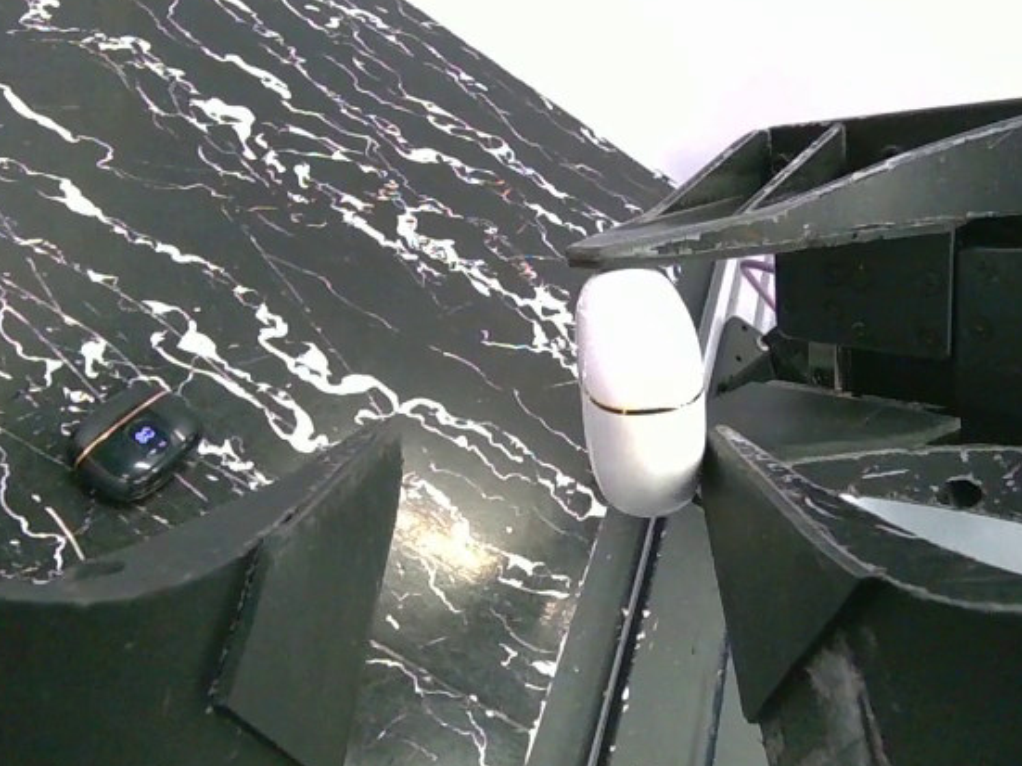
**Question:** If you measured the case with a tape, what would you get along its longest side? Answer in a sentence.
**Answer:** The longest measurement of the case is around 0.048 m.

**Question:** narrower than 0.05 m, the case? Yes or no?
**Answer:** Yes

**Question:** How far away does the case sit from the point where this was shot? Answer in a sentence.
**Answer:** The distance from the camera to the case comes out to 0.126 m.

